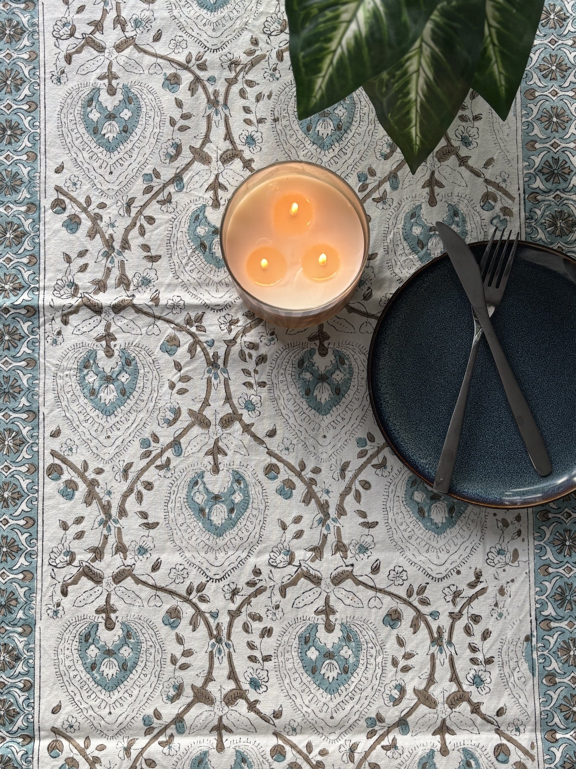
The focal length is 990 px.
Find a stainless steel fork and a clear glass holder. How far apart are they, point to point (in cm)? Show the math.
Stainless steel fork: pixel (494, 298), depth ≈ 75.7 cm
Clear glass holder: pixel (287, 312), depth ≈ 71.0 cm
Offset in the image plane ≈ 15.9 cm
Depth offset = 75.7 − 71.0 = 4.7 cm
Distance = √(offset in the image plane² + depth offset²) = √(15.9² + 4.7²) = 16.6 cm
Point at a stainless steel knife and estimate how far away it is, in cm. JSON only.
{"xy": [498, 355], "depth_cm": 75.3}
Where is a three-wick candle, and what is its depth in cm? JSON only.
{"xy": [294, 243], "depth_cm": 73.1}
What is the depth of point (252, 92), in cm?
79.4
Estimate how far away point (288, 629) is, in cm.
76.5
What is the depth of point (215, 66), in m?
0.795
